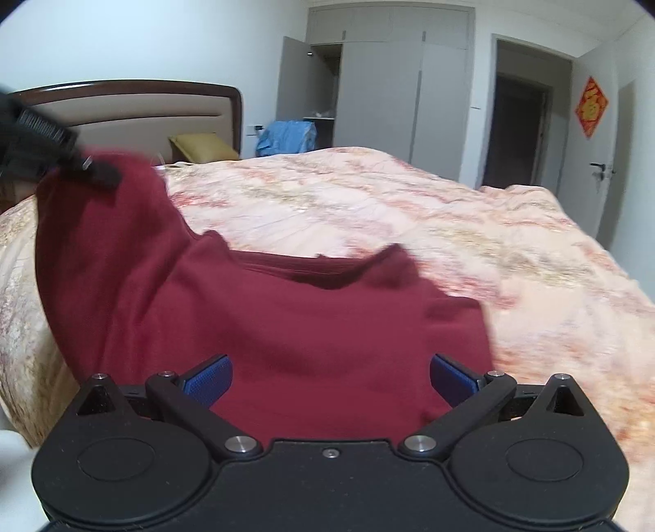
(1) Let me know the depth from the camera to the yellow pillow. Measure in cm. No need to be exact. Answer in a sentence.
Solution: Relative to the camera, the yellow pillow sits at a depth of 161 centimetres.
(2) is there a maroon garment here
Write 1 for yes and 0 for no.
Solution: 1
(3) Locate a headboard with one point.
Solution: (131, 107)
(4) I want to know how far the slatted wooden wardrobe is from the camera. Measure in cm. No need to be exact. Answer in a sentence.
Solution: The camera can't see the slatted wooden wardrobe from here.
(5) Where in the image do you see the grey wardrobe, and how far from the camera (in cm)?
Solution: (384, 81), 245 centimetres
